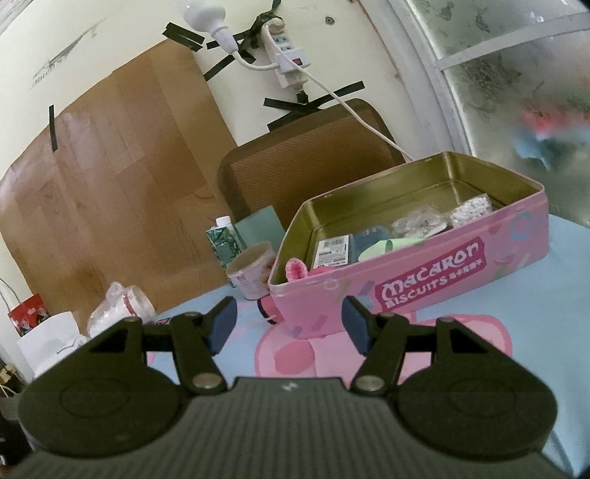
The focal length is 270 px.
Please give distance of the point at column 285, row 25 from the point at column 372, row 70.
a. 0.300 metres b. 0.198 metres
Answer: b
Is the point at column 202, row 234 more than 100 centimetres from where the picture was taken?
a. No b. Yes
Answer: a
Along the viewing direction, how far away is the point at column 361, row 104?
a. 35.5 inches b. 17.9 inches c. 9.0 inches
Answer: b
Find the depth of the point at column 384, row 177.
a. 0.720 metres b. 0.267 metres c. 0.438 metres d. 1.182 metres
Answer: c
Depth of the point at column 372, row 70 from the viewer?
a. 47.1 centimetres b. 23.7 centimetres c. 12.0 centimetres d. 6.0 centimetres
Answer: a
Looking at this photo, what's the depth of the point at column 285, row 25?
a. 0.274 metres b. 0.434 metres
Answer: b
